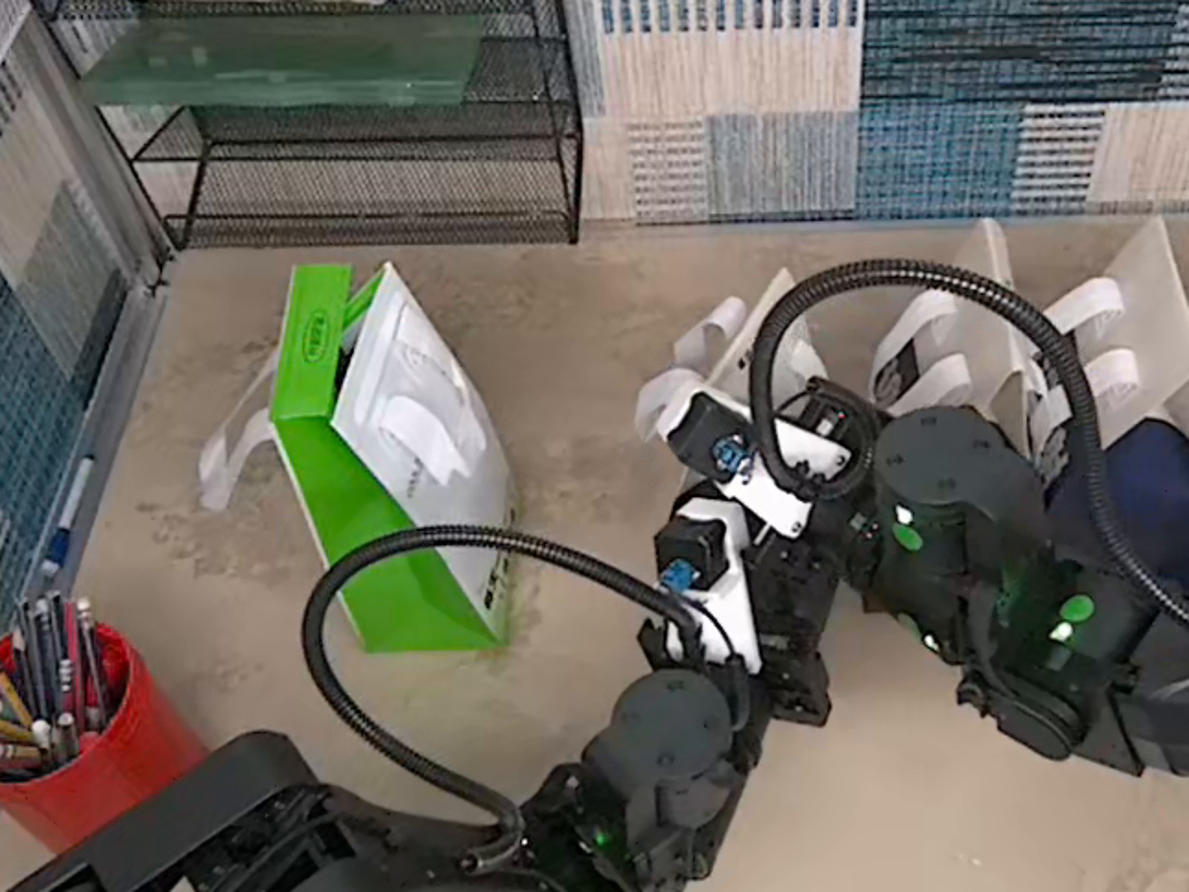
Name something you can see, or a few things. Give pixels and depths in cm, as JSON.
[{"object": "black wire mesh shelf", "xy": [450, 105], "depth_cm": 96.3}, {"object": "green folder on shelf", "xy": [229, 59], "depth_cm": 100.0}]
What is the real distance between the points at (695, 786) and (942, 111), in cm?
70.5
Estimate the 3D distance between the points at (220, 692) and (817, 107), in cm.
64.9
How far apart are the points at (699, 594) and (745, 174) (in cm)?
59.7
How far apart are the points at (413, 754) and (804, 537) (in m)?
0.221
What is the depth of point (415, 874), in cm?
52.2
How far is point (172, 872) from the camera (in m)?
0.480
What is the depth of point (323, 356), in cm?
79.8
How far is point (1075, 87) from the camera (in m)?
1.176
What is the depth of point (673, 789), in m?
0.645
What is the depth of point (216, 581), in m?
1.020
